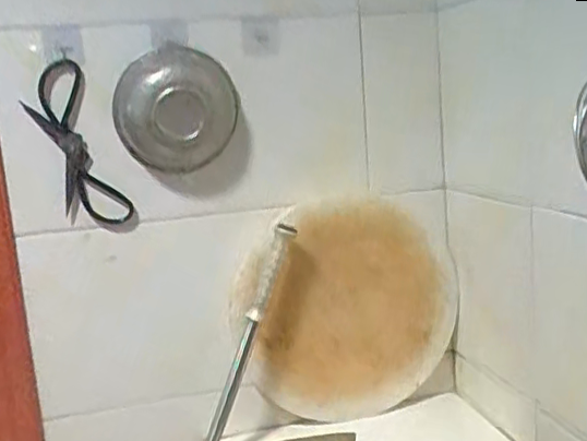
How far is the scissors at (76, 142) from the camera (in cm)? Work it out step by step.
Edges: (52, 61), (116, 225)
Physical span across the view ~ 25.1 cm
Apparent span = sqrt((116 - 52)**2 + (225 - 61)**2) = 176 px
Focal length ~ 680 px
Depth = focal length * physical span / apparent span = 680 * 25.1 / 176 = 97.0 cm
